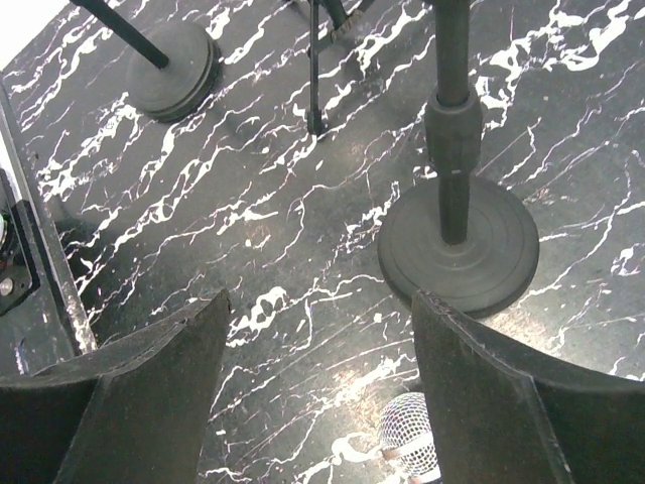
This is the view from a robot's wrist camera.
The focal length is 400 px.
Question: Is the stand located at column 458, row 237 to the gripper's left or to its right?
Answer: right

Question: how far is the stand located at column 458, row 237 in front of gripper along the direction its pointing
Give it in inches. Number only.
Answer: 4

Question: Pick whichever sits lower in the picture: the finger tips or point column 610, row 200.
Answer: the finger tips

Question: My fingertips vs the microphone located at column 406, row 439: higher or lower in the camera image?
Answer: higher

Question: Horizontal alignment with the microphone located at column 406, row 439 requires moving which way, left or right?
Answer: right

